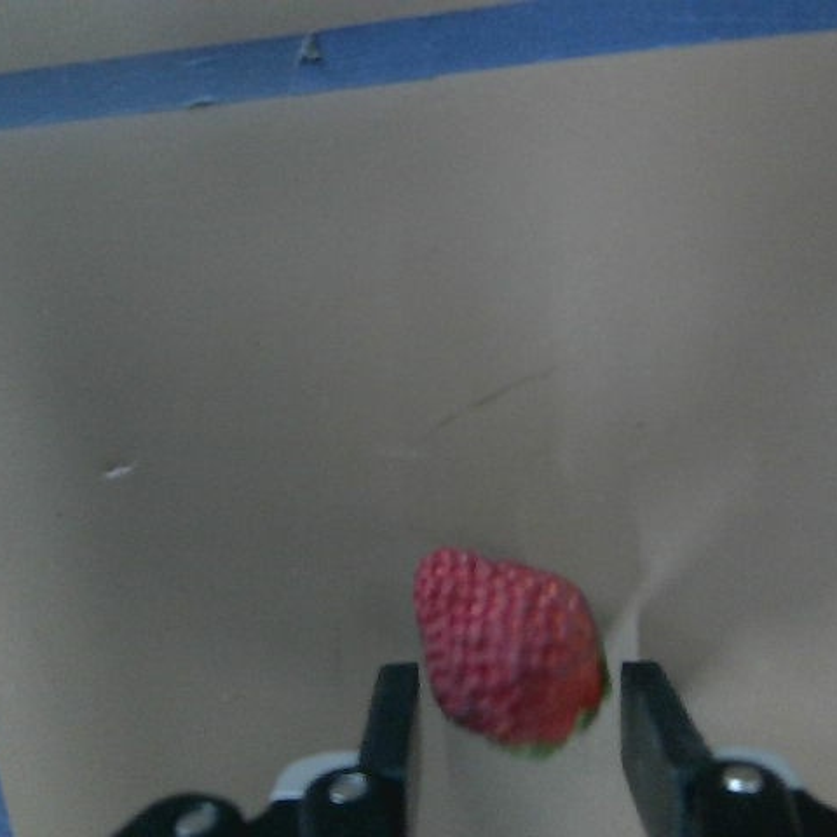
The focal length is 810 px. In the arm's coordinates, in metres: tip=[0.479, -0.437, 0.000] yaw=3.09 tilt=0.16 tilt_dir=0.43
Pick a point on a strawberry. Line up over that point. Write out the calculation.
Strawberry: at (515, 661)
Going straight down, the gripper lands at: (519, 712)
Error right in the image ≈ 0.001 m
Error up in the image ≈ 0.020 m
Image right, in the arm's axes = (cos(yaw), sin(yaw)) = (cos(3.09), sin(3.09)) = (-0.999, 0.052)
Image up, in the arm's axes = (-sin(yaw), cos(yaw)) = (-0.052, -0.999)
Move = error right × image right + error up × image up = 0.001 × (-0.999, 0.052) + 0.020 × (-0.052, -0.999) = (-0.002, -0.020) m
Target = tip + move = (0.479, -0.437) + (-0.002, -0.020) = (0.477, -0.457) m
Distance to move = √((-0.002)² + (-0.020)²) = 0.02010 m
Lined up already (within 0.02 m)? 0.02010 ≥ 0.02, so no
